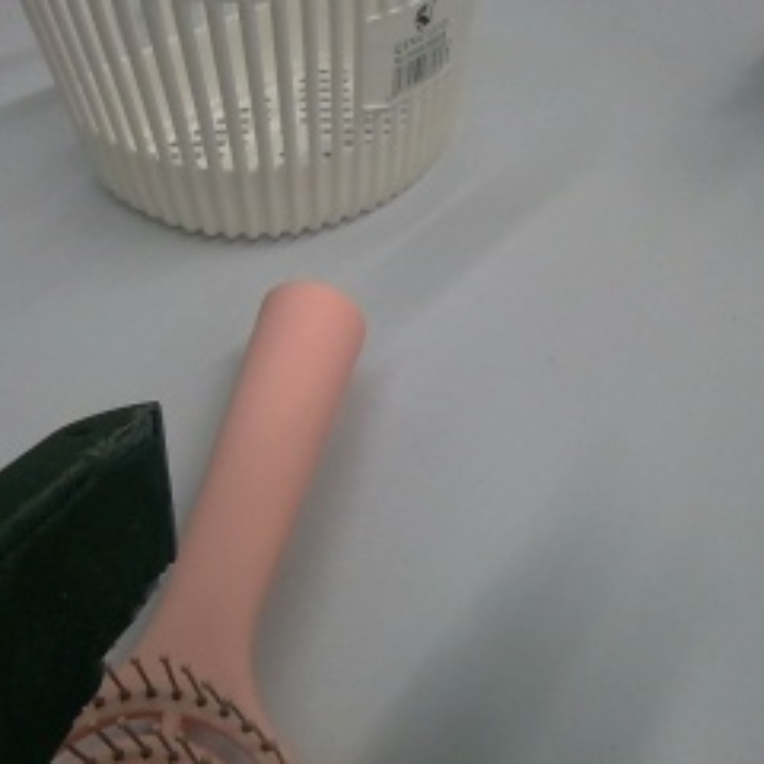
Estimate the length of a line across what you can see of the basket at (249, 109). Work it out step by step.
Real span ≈ 13.1 cm
Edges: (74, 119), (453, 119)
Span in the image = 453 - 74 = 379 px
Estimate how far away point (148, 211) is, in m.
0.239
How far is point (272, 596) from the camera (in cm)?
16.8
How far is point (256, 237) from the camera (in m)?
0.240
